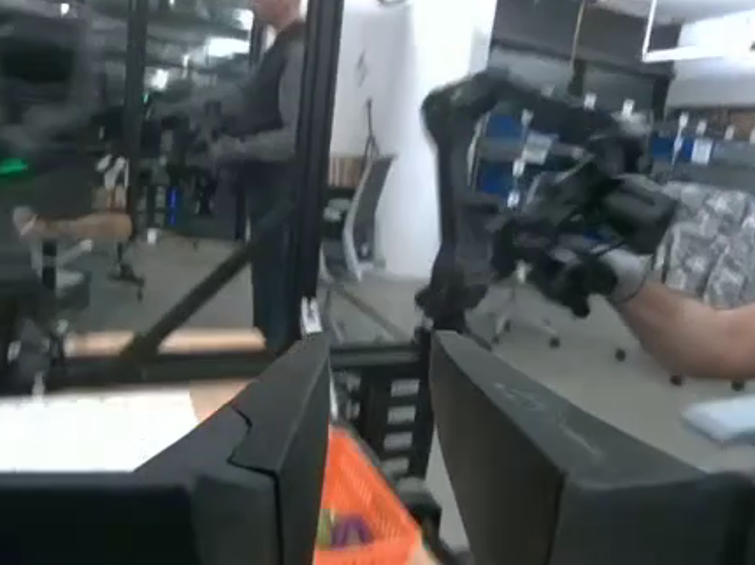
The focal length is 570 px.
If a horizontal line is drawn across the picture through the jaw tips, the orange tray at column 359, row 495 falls below it.
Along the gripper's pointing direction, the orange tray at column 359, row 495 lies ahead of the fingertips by 275 millimetres.
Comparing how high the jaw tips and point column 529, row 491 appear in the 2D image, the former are higher.
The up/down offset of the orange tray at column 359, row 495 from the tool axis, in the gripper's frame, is 291 millimetres down.
